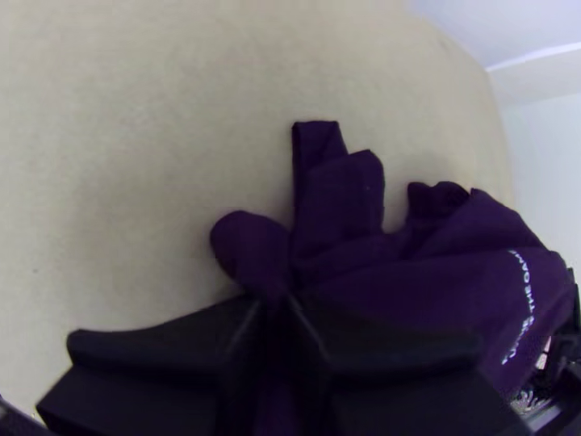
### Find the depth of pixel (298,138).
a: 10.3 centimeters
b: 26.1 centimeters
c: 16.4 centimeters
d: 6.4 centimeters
c: 16.4 centimeters

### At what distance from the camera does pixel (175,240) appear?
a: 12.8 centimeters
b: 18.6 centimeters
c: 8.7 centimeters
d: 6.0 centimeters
a: 12.8 centimeters

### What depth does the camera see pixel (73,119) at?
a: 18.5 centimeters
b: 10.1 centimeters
b: 10.1 centimeters

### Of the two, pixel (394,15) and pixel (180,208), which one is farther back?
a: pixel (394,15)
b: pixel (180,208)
a: pixel (394,15)

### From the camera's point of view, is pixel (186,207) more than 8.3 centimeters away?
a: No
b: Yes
b: Yes

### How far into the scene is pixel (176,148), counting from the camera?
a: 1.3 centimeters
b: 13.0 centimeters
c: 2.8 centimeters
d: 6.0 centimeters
b: 13.0 centimeters

